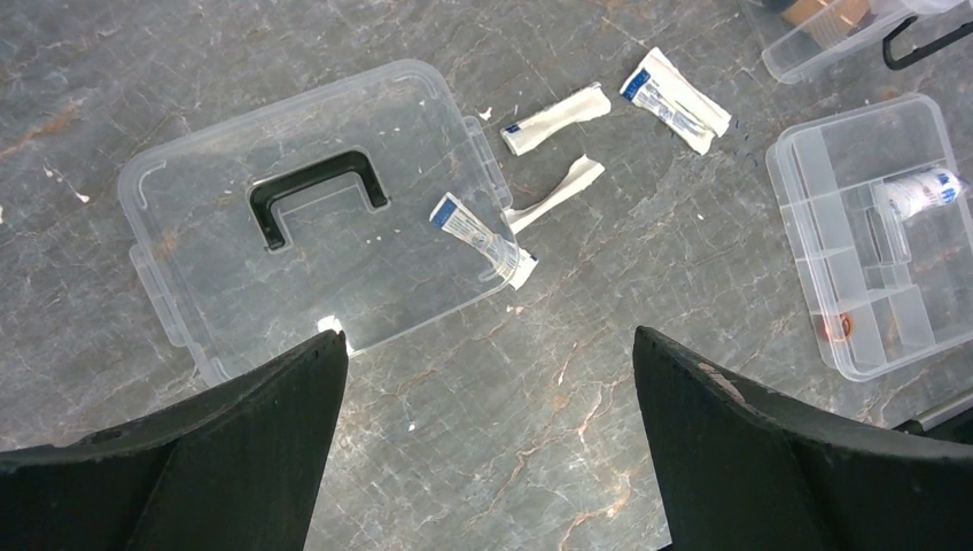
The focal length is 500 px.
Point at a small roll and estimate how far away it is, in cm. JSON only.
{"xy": [924, 189], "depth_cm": 39.1}
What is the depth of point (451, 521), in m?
0.346
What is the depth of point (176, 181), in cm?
32.1
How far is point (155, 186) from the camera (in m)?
0.318
